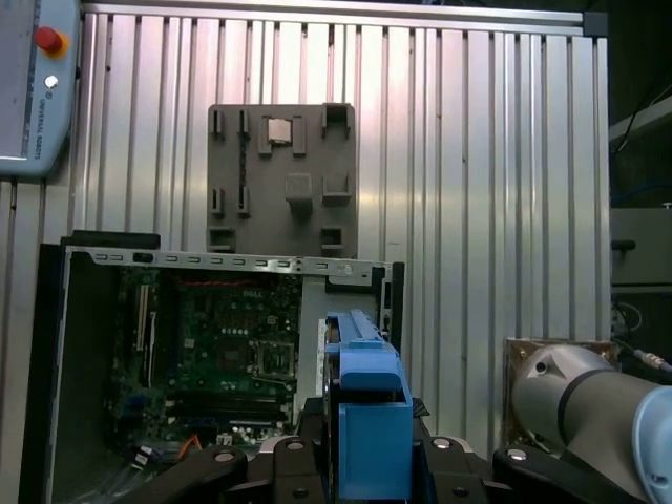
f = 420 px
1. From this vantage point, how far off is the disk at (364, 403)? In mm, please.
Somewhere near 120 mm.
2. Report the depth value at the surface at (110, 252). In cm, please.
About 40.7 cm from the camera.
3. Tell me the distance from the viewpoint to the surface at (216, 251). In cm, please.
Roughly 54.9 cm from the viewpoint.
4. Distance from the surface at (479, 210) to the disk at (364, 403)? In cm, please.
roughly 53.7 cm
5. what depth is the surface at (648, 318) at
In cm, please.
I'd estimate 143.4 cm.
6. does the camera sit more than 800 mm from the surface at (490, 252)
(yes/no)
no
